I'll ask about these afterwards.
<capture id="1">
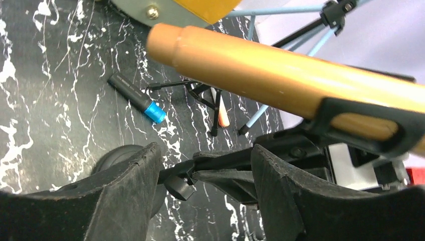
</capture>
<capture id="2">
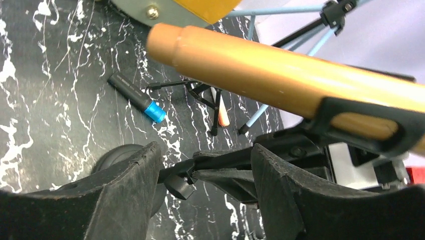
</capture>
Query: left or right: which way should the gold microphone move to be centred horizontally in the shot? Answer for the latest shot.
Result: Left.
